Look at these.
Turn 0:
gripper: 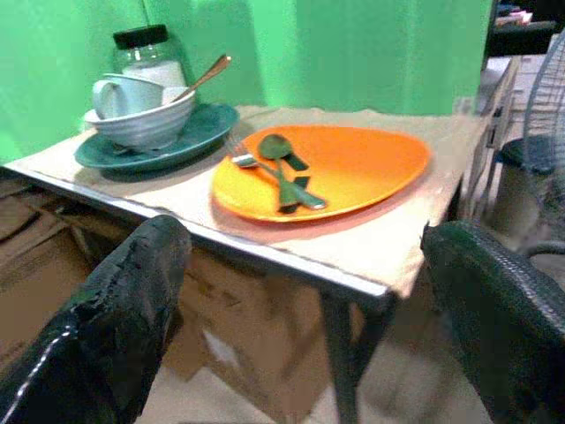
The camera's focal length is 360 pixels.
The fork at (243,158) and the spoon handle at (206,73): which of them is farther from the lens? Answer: the spoon handle
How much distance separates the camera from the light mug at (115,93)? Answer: 44cm
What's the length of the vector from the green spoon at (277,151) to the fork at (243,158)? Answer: 4cm
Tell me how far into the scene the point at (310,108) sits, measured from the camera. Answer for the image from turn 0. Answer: 57cm
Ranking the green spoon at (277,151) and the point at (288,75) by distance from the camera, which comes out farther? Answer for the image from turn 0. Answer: the point at (288,75)
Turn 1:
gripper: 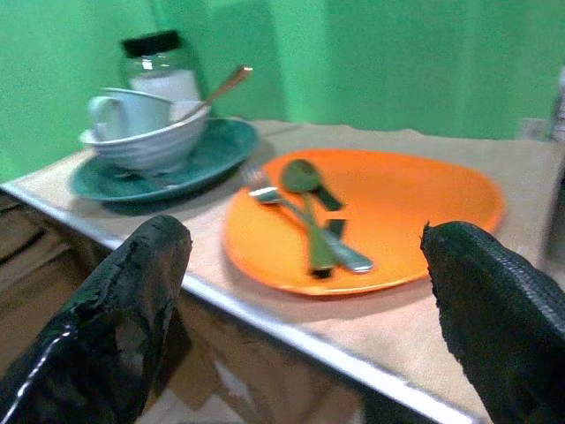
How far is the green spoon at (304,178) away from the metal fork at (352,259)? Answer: 13cm
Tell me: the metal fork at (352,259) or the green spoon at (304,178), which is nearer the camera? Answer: the metal fork
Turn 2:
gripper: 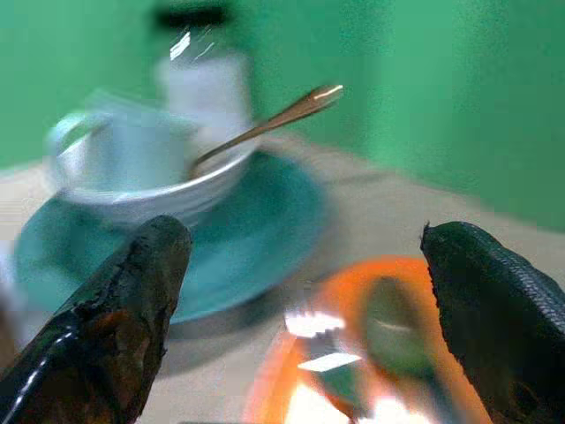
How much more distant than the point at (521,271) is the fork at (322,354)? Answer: 12cm
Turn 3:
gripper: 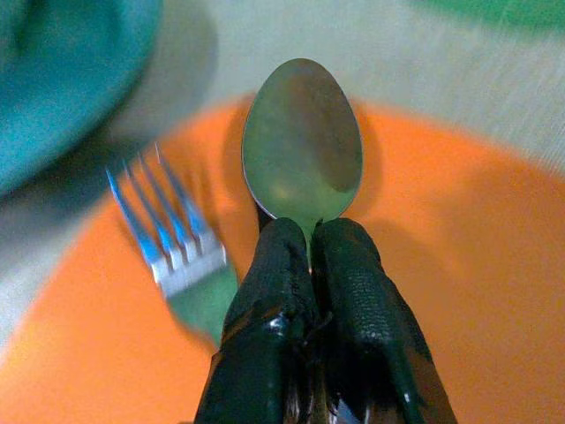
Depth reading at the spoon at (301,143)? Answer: 13cm
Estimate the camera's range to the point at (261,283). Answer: 7cm
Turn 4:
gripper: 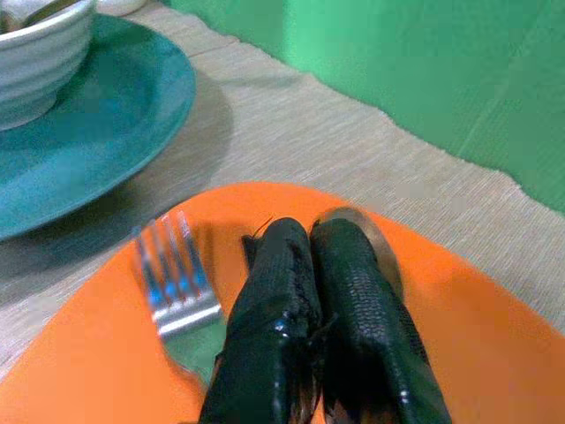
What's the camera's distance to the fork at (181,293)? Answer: 14cm
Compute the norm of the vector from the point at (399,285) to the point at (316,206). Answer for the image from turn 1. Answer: 11cm
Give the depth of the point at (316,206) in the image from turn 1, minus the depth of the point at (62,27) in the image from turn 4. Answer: 15cm
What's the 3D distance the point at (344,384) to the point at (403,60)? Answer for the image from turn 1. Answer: 34cm
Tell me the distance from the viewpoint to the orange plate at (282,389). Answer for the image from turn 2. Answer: 18cm
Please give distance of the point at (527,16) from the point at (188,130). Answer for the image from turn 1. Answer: 33cm
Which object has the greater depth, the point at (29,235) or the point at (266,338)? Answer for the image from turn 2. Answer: the point at (29,235)
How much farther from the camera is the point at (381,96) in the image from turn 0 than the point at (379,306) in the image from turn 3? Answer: 42cm
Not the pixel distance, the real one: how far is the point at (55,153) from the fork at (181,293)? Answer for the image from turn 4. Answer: 11cm
